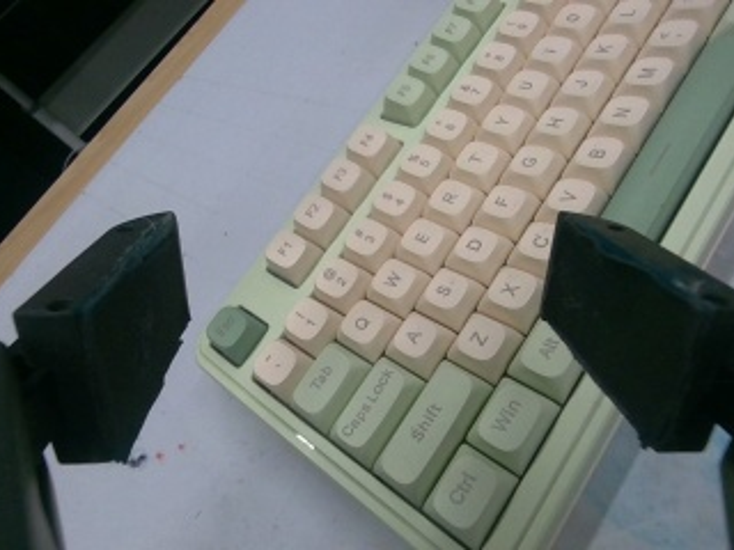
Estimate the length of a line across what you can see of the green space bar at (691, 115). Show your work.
Actual size ≈ 1.8 cm
Opposite edges: (670, 103), (720, 132)
Size in pixels = sqrt((720 - 670)^2 + (132 - 103)^2) = 58 px
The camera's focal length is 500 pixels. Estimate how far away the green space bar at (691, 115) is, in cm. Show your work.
Distance from the camera = focal length * actual size / size in pixels = 500 * 1.8 / 58 = 15.5 cm
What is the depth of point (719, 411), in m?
0.073
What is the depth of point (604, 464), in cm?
14.7
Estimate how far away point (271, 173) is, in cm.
28.7
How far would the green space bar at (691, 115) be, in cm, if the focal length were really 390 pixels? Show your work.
Distance from the camera = focal length * actual size / size in pixels = 390 * 1.8 / 58 = 12.1 cm
